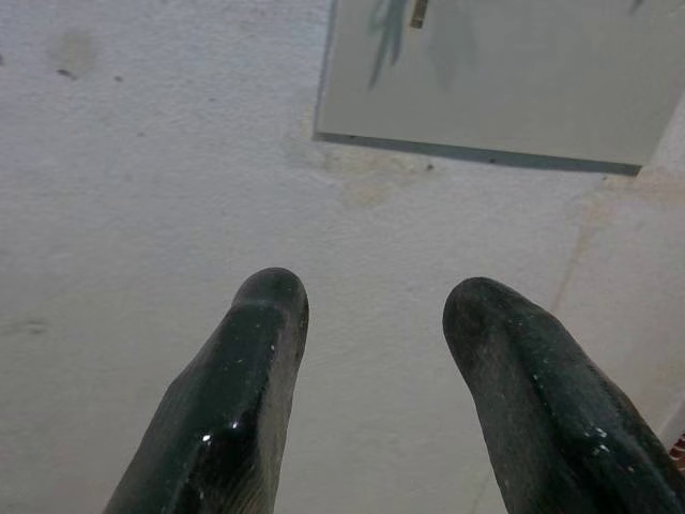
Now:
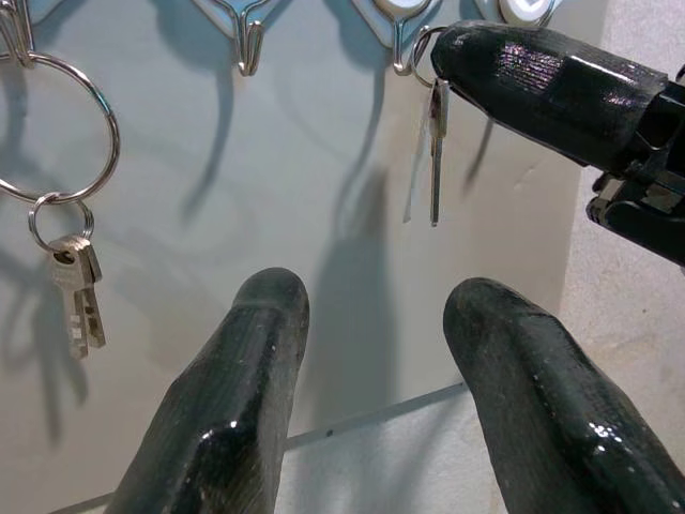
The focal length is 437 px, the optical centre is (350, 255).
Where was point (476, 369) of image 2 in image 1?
on the gripper
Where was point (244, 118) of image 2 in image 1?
out of view
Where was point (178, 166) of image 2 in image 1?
out of view
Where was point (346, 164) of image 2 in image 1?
out of view
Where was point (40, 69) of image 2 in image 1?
out of view
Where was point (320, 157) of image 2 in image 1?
out of view
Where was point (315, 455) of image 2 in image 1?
[491, 174]
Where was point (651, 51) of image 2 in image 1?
out of view
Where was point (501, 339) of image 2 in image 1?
on the gripper
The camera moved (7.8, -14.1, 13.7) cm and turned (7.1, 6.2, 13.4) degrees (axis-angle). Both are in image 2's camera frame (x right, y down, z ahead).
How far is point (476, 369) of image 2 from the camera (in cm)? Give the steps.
In image 1: it moves with the camera, so can't triangulate
Estimated depth ≈ 8.6 cm
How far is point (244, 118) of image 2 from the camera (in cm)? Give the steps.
In image 1: out of view, so can't triangulate
Estimated depth ≈ 15.4 cm
